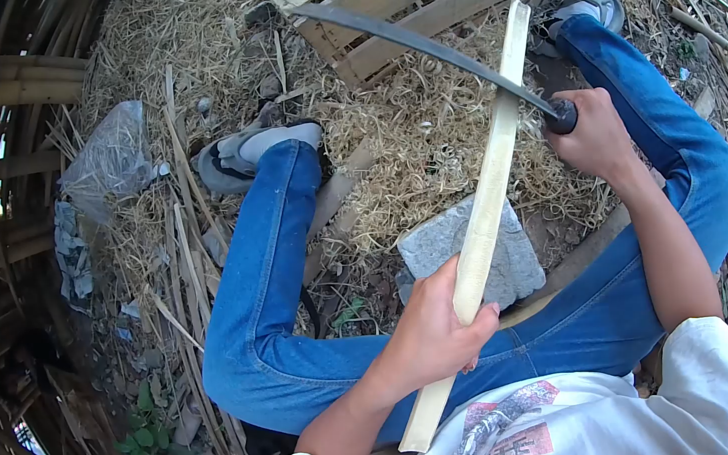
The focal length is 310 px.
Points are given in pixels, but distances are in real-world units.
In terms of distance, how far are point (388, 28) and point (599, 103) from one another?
21.2cm

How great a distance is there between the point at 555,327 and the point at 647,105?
1.193 ft

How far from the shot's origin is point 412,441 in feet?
0.827

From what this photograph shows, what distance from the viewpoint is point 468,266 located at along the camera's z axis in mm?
253

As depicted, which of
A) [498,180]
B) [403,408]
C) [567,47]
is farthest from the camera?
[567,47]

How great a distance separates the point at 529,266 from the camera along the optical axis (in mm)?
448

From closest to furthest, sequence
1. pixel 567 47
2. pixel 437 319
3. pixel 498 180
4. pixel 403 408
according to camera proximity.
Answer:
pixel 437 319
pixel 498 180
pixel 403 408
pixel 567 47

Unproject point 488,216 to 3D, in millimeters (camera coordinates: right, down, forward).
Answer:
(108, -10, 252)

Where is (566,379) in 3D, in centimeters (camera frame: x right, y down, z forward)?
(23.6, 18.3, 27.4)

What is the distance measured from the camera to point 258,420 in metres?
0.321

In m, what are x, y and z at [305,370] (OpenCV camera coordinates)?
(-0.075, 0.171, 0.340)

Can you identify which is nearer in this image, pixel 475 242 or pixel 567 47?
pixel 475 242

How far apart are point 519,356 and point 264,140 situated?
0.536 metres

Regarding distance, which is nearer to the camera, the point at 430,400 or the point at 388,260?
the point at 430,400

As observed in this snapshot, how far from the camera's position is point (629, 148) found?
0.718 feet

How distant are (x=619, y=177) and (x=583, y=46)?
0.332 m

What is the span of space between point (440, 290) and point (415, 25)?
345 mm

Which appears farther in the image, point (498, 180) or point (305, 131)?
point (305, 131)

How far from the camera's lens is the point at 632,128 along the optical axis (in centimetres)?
32.7

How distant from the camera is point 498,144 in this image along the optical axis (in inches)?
9.87

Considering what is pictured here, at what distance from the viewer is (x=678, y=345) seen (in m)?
0.161

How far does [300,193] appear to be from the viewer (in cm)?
48.5

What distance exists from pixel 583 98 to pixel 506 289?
1.097 feet
